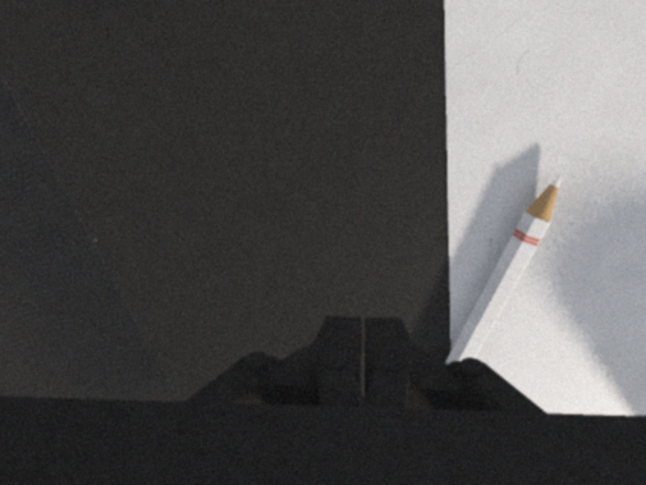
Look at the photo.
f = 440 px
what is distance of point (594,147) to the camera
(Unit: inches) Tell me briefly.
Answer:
Along the camera's viewing axis, point (594,147) is 5.1 in out.
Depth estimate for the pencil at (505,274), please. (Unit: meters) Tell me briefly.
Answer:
The pencil at (505,274) appears at a camera distance of 0.139 m.
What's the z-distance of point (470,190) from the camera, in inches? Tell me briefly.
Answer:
From the lens, point (470,190) is about 5.4 in away.
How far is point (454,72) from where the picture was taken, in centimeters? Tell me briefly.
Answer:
From the viewpoint of this photo, point (454,72) is 12.6 cm away.
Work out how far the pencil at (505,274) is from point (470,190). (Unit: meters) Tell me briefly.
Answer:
The estimated distance from point (470,190) to the pencil at (505,274) is 0.029 m.
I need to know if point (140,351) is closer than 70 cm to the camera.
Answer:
Nope
